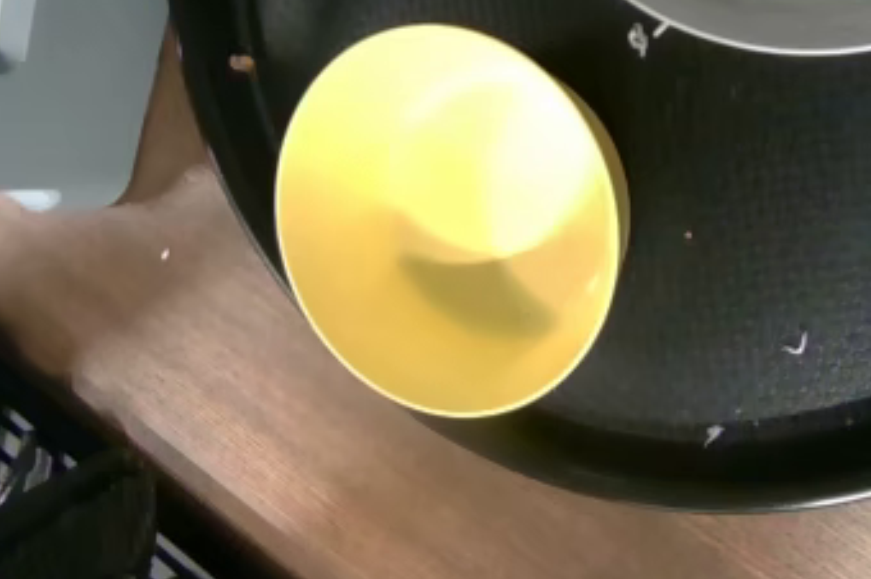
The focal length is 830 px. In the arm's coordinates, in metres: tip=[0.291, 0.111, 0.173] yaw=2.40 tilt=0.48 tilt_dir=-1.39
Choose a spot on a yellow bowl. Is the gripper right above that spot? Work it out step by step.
Yellow bowl: pixel (447, 180)
Where the gripper would land: (770, 229)
Gap right in the image: about -0.114 m
Gap up in the image: about 0.009 m
Image right, in the arm's axes = (cos(yaw), sin(yaw)) = (cos(2.40), sin(2.40)) = (-0.737, 0.675)
Image up, in the arm's axes = (-sin(yaw), cos(yaw)) = (-0.675, -0.737)
Move = gap right * image right + gap up * image up = -0.114 * (-0.737, 0.675) + 0.009 * (-0.675, -0.737) = (0.078, -0.084) m
Goal = tip + move = (0.291, 0.111) + (0.078, -0.084) = (0.369, 0.027) m
Distance to move = sqrt(0.078^2 + (-0.084)^2) = 0.115 m
Lined up (within 0.02 m)? 0.115 >= 0.02, so no
